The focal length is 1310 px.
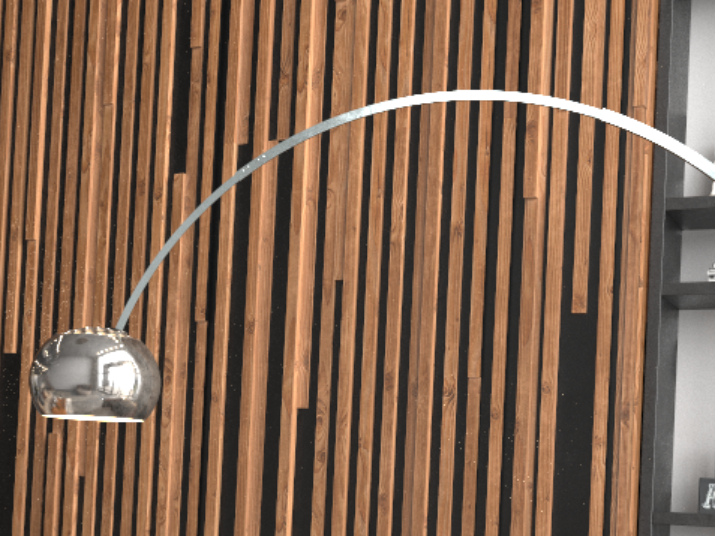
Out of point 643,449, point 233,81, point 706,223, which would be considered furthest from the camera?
point 233,81

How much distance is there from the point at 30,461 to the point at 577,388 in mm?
2189

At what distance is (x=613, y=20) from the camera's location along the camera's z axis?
4469 millimetres

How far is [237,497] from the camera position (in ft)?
15.3

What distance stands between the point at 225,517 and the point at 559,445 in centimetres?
125

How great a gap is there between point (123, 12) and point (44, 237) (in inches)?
36.6

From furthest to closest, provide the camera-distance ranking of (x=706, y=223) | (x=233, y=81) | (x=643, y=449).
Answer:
(x=233, y=81), (x=706, y=223), (x=643, y=449)

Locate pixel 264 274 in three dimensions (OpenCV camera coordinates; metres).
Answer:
(-0.34, 0.03, 4.82)

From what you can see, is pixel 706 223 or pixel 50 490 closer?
pixel 706 223

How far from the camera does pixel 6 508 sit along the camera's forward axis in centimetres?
511

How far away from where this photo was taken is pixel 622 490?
13.7 ft

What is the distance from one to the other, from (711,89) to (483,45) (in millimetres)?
833

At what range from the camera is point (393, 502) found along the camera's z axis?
14.7 feet

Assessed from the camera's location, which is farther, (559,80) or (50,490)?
(50,490)

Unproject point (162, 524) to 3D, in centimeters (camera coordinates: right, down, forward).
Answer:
(-72, 95, 479)

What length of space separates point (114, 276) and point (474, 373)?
1509 mm

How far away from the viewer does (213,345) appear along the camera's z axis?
486 centimetres

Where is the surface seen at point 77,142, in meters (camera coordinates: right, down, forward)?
(-1.11, -0.49, 5.25)

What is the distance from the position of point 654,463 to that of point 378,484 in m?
0.91

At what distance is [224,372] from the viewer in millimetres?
4804

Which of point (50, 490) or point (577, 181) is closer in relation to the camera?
point (577, 181)

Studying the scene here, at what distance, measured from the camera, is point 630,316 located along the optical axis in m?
4.27

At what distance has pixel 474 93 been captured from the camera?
3.29m
